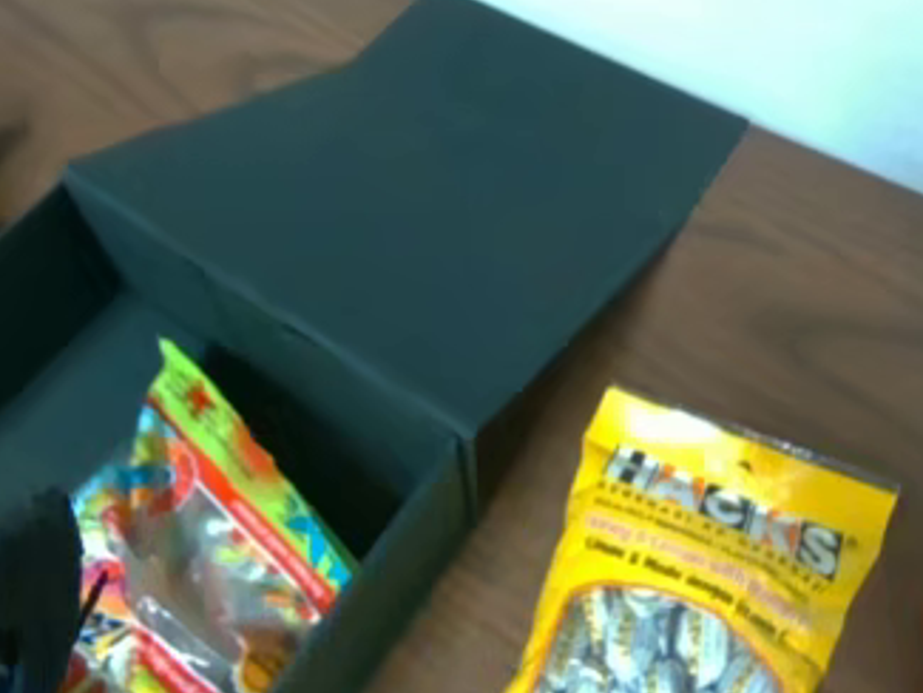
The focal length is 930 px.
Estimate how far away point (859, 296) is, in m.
0.41
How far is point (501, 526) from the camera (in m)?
0.36
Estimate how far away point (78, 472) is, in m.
0.37
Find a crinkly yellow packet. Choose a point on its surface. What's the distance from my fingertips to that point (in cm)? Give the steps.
Where the fingertips would meet: pixel (512, 555), depth ≈ 9.5 cm
Crinkly yellow packet: pixel (722, 538), depth ≈ 32.8 cm
Forward = object depth - fingertip depth = 32.8 - 9.5 = 23.3 cm
Right of the fingertips ≈ 7.5 cm
Down from the fingertips ≈ 8.0 cm
Distance = √(forward² + right² + down²) = √(23.3² + 7.5² + 8.0²) = 25.8 cm
